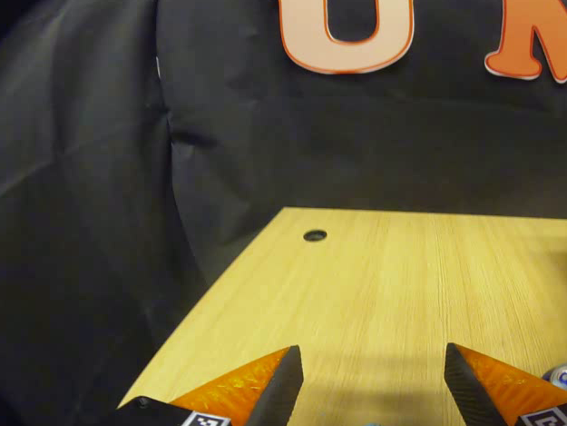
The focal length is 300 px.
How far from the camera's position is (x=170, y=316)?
2.003ft

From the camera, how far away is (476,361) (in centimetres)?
9.5

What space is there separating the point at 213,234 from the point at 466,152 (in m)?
0.601

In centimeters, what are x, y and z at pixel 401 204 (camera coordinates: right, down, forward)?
(25.5, -2.1, 58.8)

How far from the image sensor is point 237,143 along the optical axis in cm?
63.2

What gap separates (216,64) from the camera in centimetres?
55.3

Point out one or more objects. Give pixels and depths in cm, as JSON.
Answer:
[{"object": "wooden table", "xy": [387, 283], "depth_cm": 38.6}]

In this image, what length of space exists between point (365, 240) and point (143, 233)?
473 millimetres

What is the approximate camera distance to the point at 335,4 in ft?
1.364

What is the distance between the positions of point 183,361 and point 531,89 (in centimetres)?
75.0

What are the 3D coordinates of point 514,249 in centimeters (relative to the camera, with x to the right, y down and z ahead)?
(40.4, 7.4, 38.6)

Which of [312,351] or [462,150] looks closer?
[312,351]

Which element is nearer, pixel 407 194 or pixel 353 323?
pixel 353 323

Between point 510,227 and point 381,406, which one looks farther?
point 510,227

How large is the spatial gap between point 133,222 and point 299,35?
544 millimetres

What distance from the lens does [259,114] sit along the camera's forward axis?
0.594 metres

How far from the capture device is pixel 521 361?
0.212 m

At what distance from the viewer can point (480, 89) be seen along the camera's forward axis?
38.8 centimetres
